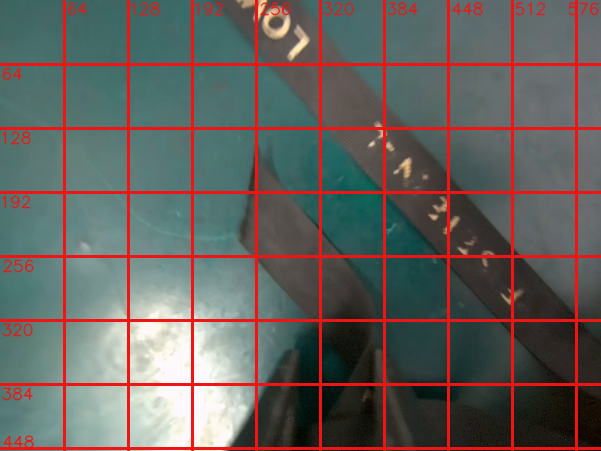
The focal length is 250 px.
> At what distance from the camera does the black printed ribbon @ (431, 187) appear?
104 millimeters
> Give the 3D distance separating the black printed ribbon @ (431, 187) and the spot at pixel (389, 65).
54 millimeters
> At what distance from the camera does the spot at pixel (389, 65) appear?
107 millimeters
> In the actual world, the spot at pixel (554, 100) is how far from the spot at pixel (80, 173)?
208 millimeters
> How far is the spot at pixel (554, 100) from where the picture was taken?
107 millimeters
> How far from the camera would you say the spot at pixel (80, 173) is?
106 millimeters
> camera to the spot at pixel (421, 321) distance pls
104 millimeters
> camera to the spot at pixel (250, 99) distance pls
107 millimeters
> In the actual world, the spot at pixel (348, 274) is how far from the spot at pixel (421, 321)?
38 millimeters
